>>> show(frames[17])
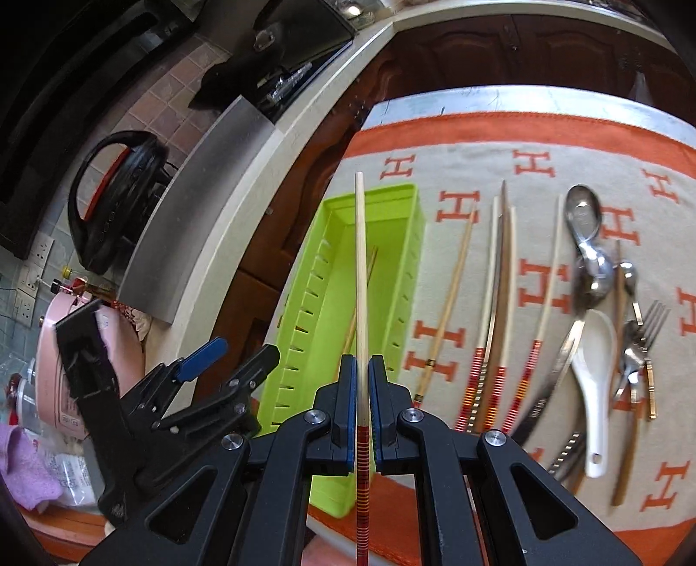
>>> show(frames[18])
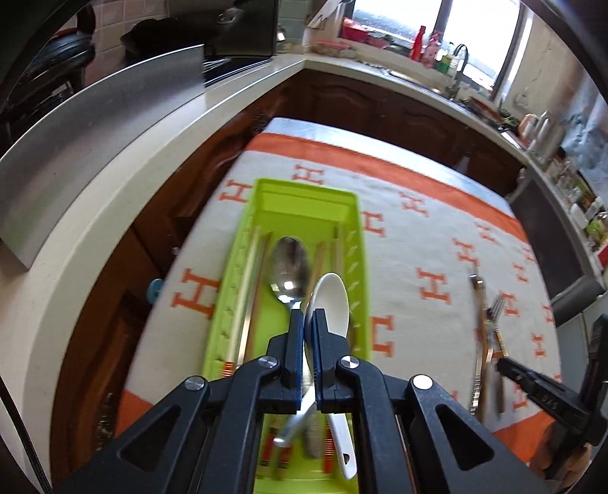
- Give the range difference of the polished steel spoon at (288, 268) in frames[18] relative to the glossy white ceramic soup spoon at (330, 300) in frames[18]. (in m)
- Approximately 0.062 m.
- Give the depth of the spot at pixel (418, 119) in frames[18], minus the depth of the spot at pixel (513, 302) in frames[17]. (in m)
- 0.524 m.
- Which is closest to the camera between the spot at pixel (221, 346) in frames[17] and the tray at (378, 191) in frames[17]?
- The spot at pixel (221, 346) in frames[17].
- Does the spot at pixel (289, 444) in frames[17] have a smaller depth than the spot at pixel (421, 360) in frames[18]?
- Yep.
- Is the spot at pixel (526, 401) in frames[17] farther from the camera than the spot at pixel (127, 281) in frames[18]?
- Nope.
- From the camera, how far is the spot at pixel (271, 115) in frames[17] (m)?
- Approximately 0.400 m.
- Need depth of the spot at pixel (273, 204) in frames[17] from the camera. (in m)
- Approximately 0.365 m.
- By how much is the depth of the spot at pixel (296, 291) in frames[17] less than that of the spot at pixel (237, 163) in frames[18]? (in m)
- 0.067 m.
